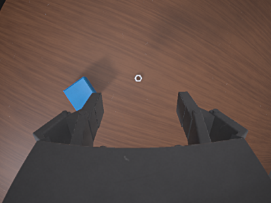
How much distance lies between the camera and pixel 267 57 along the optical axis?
292 millimetres

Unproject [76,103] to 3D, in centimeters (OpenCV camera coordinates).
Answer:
(-7.5, 0.4, 19.3)

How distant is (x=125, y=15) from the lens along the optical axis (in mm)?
219

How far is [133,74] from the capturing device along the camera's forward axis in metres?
0.235

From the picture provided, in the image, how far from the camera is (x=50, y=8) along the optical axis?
0.195m

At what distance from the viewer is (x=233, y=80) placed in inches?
10.81

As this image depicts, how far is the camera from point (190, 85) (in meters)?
0.256

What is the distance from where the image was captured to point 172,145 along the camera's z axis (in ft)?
0.868

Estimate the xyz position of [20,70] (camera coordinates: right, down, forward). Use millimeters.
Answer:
(-180, -41, 200)

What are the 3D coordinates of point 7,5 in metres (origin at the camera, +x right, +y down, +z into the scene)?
(-0.224, -0.154, 0.175)

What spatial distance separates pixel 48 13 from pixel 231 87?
354 mm

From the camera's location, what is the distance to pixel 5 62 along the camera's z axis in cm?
19.2

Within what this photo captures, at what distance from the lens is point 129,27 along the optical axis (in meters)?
0.224
